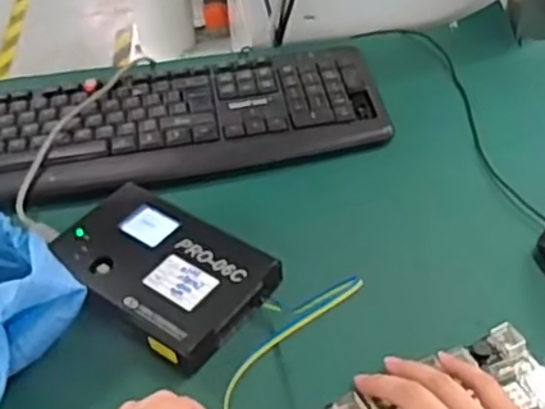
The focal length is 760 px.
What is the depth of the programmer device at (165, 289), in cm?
55.5
